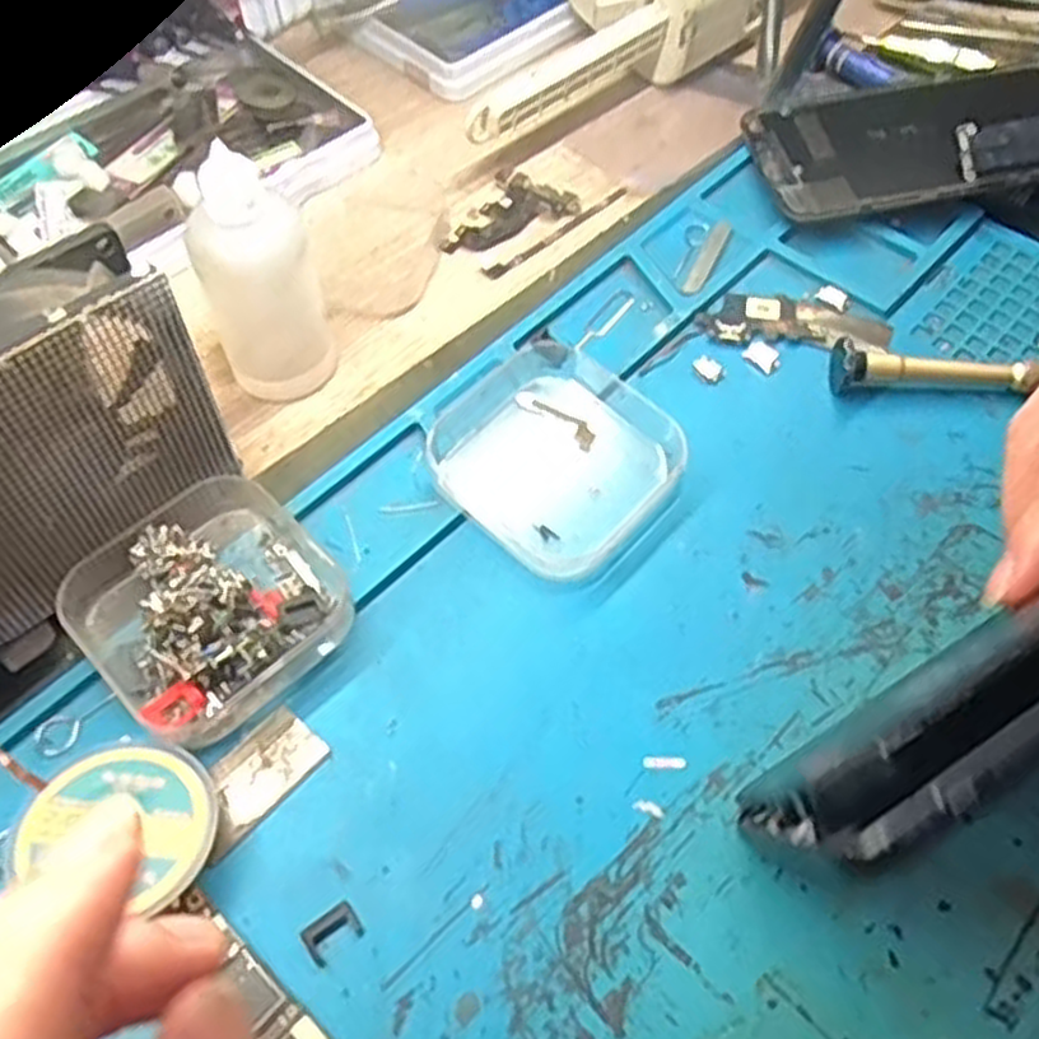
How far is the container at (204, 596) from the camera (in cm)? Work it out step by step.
Edges: (106, 684), (306, 529)
True size ≈ 6.7 cm
Size in pixels = √((306 - 106)² + (684 - 529)²) = 253 px
Focal length ≈ 950 px
Depth = focal length · true size / size in pixels = 950 · 6.7 / 253 = 25.2 cm
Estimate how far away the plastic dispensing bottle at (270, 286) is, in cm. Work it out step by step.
Edges: (214, 140), (300, 399)
True size ≈ 8.3 cm
Size in pixels = √((300 - 214)² + (399 - 140)²) = 273 px
Depth = focal length · true size / size in pixels = 950 · 8.3 / 273 = 28.9 cm
